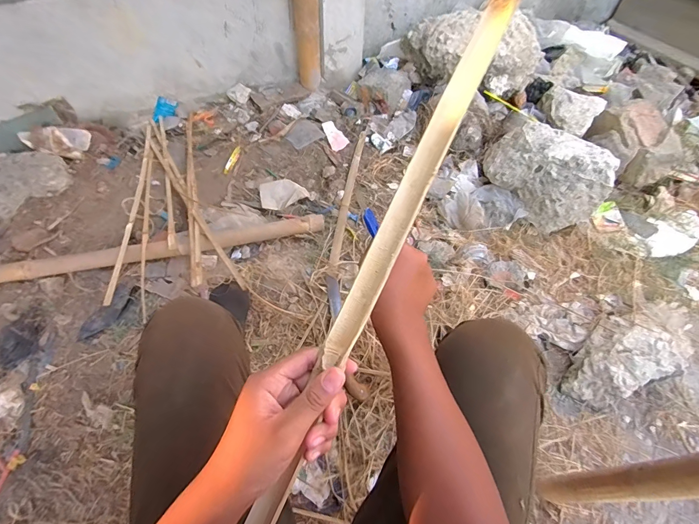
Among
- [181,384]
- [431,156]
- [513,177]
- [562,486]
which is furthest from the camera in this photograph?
[513,177]

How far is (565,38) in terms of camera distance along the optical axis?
57.26 inches

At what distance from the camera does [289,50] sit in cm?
138.1

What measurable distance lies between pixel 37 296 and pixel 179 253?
36.2 centimetres

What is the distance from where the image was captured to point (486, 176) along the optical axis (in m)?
1.157

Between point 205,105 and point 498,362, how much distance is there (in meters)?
1.435

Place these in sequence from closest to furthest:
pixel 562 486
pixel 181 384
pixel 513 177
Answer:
pixel 181 384 < pixel 562 486 < pixel 513 177

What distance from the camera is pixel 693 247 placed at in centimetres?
105.3

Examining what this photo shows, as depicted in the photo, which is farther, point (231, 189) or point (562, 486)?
point (231, 189)

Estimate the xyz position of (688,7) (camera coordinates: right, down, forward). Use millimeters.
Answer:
(1316, -993, 1463)

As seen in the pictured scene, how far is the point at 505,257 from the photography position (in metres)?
1.027

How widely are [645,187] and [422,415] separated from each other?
1196 millimetres

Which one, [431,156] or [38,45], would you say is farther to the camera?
[38,45]

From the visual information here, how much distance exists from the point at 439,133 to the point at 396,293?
0.582ft

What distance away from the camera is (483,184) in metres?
1.163

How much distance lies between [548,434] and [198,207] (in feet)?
3.495

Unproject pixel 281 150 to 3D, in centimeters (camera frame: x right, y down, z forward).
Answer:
(-24.5, -39.5, 126.3)

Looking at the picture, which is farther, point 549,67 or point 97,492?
point 549,67

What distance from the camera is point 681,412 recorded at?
0.828 m

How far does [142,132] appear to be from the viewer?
132.5 cm

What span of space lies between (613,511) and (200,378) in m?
0.815

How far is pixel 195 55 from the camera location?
4.199ft

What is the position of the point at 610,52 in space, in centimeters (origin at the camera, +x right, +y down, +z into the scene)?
(97.9, -78.9, 140.2)
